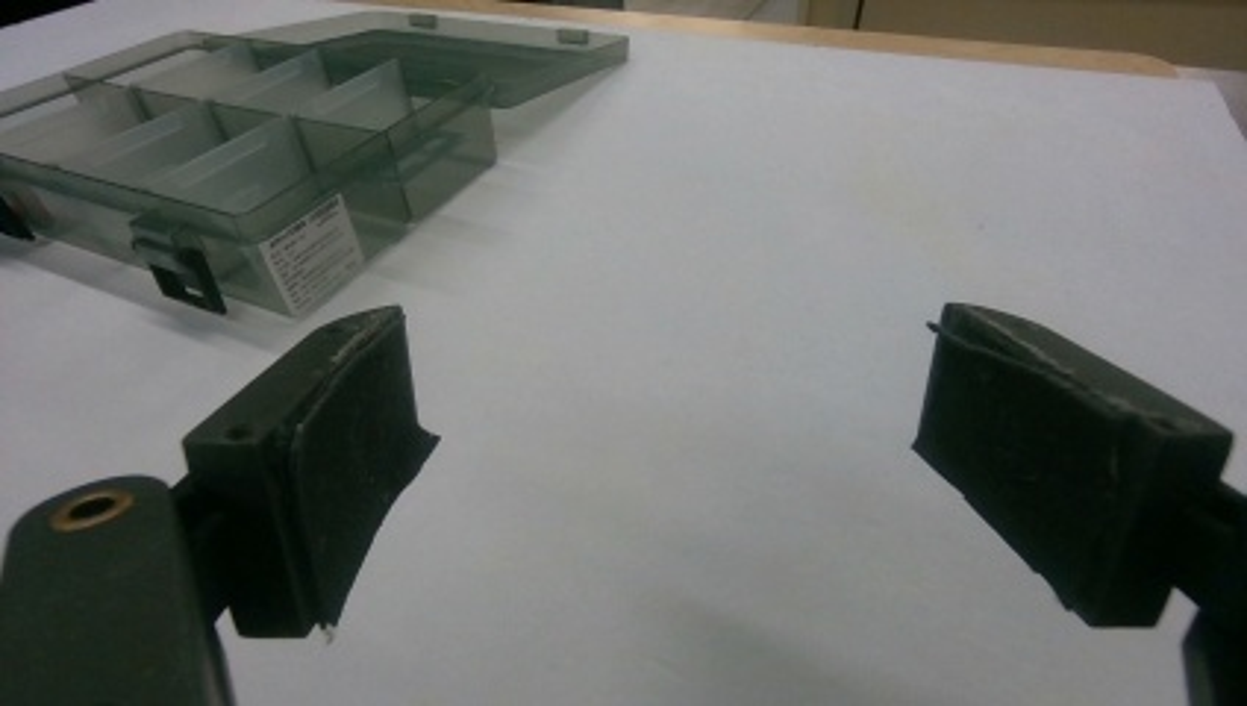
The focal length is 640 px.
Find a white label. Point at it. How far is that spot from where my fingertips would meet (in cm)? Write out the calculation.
Where the fingertips would meet: pixel (673, 389), depth ≈ 11.2 cm
White label: pixel (313, 257), depth ≈ 21.2 cm
Forward = object depth - fingertip depth = 21.2 - 11.2 = 10.0 cm
Right of the fingertips ≈ -11.2 cm
Down from the fingertips ≈ -3.8 cm
Total distance = √(forward² + right² + down²) = √(10.0² + (-11.2)² + (-3.8)²) = 15.5 cm
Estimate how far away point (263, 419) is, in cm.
6.8
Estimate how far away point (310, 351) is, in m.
0.08
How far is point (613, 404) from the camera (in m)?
0.18
